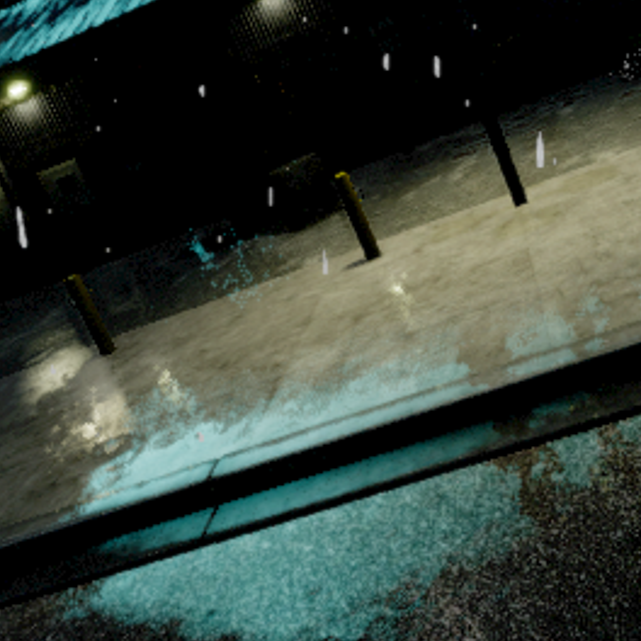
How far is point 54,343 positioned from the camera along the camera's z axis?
1445 cm

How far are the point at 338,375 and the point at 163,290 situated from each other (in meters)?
8.31

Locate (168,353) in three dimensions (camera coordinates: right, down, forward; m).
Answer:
(-1.85, 0.33, 10.19)

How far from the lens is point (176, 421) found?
7897mm

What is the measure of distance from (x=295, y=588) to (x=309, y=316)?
169 inches

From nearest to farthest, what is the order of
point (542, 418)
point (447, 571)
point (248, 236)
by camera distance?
1. point (447, 571)
2. point (542, 418)
3. point (248, 236)

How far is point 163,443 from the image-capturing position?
24.7 ft

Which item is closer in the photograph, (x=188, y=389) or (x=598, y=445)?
(x=598, y=445)

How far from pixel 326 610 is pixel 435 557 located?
2.27 ft

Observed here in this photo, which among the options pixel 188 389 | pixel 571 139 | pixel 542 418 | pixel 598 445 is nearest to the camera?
pixel 598 445

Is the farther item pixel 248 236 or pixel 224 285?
pixel 248 236

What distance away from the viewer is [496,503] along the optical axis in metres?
4.96

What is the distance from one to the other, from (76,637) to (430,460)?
2621 millimetres

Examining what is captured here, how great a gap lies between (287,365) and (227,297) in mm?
3878

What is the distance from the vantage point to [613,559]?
4.12 m

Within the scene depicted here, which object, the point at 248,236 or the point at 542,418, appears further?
the point at 248,236

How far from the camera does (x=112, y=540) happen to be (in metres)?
6.69

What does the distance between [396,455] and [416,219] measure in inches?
255

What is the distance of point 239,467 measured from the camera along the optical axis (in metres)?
6.32

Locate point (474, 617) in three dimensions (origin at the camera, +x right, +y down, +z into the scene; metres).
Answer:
(0.81, 1.48, 4.23)

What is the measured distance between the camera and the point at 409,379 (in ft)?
21.1

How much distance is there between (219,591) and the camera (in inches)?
217

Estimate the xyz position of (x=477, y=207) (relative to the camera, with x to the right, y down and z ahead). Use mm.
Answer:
(2156, -1566, 10363)
